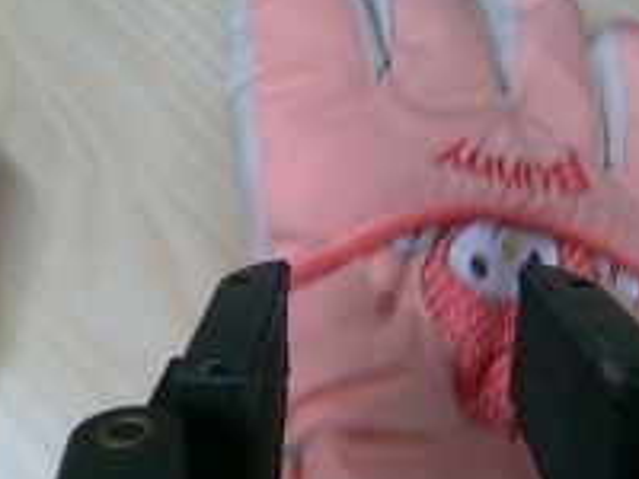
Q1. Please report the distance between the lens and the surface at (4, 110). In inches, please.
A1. about 8.0 inches

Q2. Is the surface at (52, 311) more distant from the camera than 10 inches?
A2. no

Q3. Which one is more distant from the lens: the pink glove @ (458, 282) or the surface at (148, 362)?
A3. the surface at (148, 362)

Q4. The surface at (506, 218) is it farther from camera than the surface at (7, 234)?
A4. no

